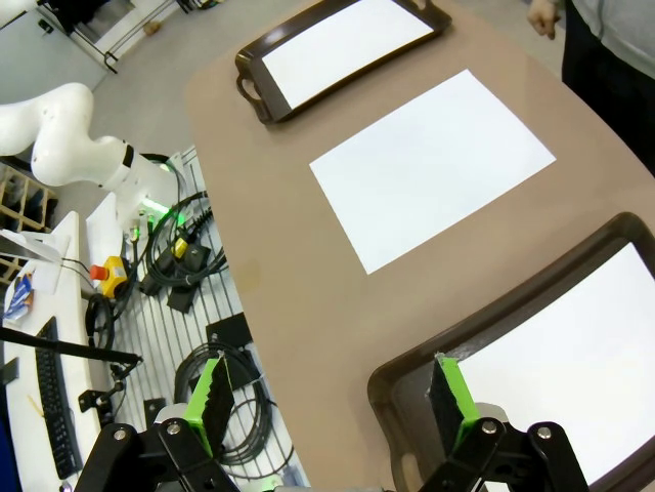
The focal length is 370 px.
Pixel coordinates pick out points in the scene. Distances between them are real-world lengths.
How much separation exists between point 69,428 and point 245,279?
678mm

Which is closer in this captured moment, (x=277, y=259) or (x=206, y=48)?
(x=277, y=259)

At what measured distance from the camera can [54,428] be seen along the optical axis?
69.9 centimetres

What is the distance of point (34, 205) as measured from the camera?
252.5 cm

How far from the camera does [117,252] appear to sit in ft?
2.956

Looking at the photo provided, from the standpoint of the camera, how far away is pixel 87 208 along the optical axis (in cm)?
235.7

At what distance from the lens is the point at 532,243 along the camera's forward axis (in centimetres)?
40.0

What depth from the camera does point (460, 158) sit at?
47.1cm

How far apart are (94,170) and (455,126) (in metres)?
0.688

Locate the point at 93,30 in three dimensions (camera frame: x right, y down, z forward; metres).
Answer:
(-2.582, -2.445, 2.867)

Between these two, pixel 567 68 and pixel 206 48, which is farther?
pixel 206 48

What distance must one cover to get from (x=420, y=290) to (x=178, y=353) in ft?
1.777

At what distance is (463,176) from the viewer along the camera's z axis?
1.511 feet

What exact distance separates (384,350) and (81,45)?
4428 millimetres

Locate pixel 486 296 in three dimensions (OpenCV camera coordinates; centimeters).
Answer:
(18.1, 4.8, 40.2)

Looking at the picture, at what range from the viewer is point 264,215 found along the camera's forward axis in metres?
0.562

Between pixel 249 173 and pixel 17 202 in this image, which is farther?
pixel 17 202

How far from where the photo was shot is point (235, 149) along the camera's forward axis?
64.1 cm

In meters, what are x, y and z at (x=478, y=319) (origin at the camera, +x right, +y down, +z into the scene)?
(0.163, 0.070, 0.383)

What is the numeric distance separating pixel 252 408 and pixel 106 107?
11.617ft

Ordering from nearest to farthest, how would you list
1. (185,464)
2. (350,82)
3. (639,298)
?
(185,464)
(639,298)
(350,82)

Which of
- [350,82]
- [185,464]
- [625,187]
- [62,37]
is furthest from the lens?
[62,37]

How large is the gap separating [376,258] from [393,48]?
1.274 ft
